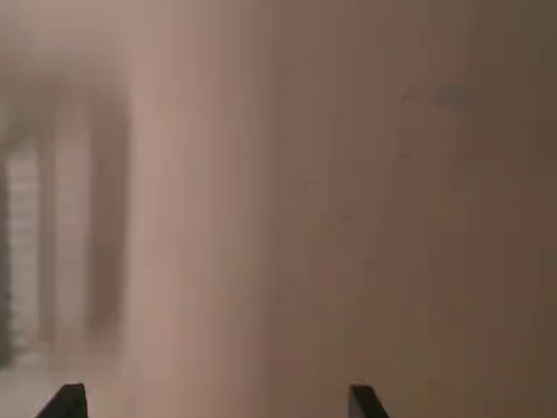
Between the point at (495, 220) and the point at (120, 104), what's the distance? [centimeters] Digits only.
Answer:
39.9
Between the point at (52, 16) and the point at (165, 130), what's the distance? [centimeters] Digits only.
Answer:
14.7
Between the point at (312, 92) and the point at (440, 272), what's the distance? [centimeters] Digits only.
Answer:
23.2
From where this photo was taken, how far away is the point at (440, 272)? [centimeters] Digits only.
Answer:
48.4
Which is further off, the point at (52, 16) or the point at (495, 220)?
Answer:
point at (495, 220)
what depth is the point at (312, 92) at
[centimeters] Digits only.
Answer:
44.2
What's the depth of the point at (43, 124) in this frame? [centimeters] Digits only.
Answer:
42.9
